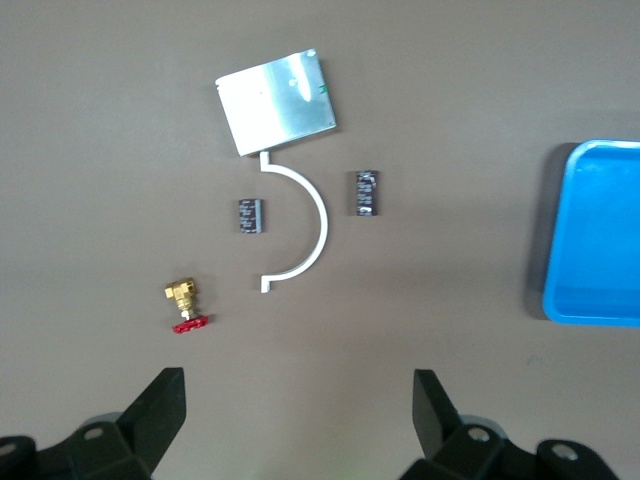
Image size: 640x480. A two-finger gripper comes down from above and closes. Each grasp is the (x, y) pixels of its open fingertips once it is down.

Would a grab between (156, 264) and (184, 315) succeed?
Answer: No

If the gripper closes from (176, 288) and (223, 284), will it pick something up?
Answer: No

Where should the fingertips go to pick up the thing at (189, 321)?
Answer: [[173, 309], [204, 299]]

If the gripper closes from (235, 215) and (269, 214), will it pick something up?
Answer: Yes

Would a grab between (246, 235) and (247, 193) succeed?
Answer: Yes

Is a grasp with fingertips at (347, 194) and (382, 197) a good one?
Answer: Yes

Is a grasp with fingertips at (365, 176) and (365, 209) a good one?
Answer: No

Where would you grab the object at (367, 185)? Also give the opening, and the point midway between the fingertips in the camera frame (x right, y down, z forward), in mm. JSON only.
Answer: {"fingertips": [[348, 193], [381, 192]], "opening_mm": 46, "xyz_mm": [59, -72, 545]}

